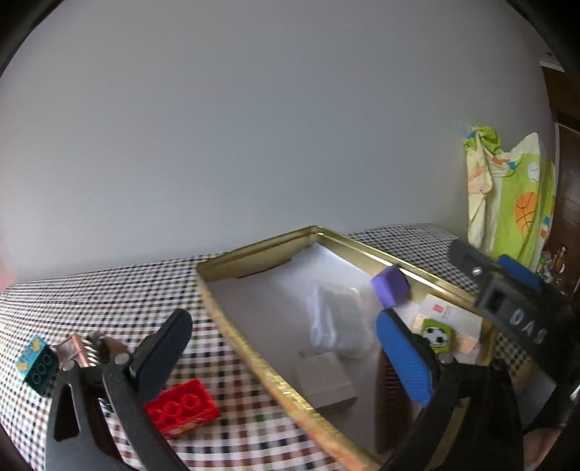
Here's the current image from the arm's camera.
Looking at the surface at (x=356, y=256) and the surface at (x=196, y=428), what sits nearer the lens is the surface at (x=196, y=428).
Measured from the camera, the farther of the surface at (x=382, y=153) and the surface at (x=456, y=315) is the surface at (x=382, y=153).
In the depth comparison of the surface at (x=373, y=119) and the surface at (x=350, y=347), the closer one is the surface at (x=350, y=347).
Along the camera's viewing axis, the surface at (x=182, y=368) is 16.8 cm out.
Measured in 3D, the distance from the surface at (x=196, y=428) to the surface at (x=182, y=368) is 6.5 cm.
